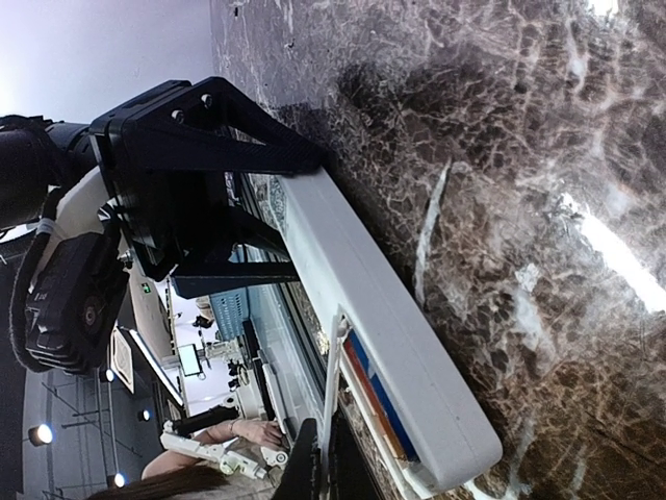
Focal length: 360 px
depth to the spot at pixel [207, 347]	132.8 inches
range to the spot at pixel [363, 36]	3.7 inches
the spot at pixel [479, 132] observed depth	2.5 inches
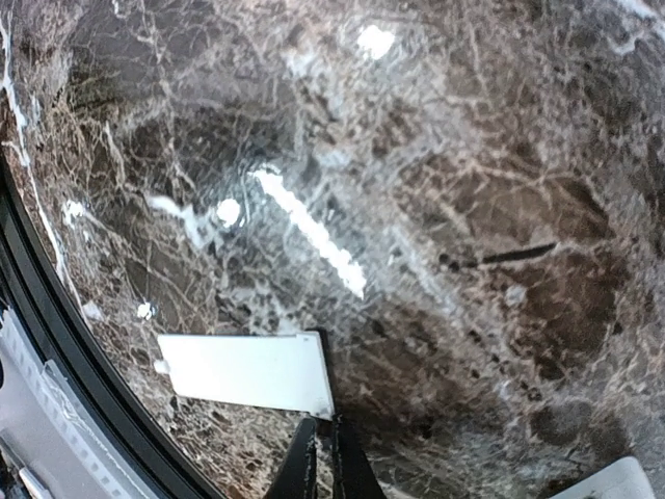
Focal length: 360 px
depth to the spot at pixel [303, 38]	3.0 inches
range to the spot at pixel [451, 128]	2.7 inches
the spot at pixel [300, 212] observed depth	3.4 inches
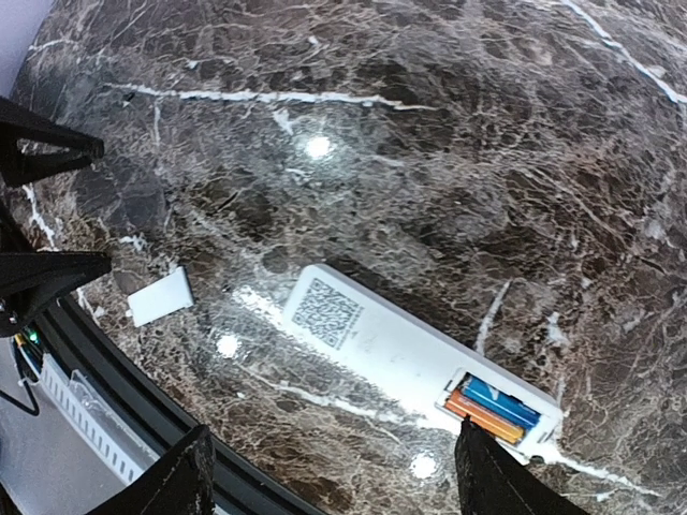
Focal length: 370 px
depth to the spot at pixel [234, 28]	8.6 inches
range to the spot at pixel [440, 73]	7.0 inches
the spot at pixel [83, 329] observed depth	10.4 inches
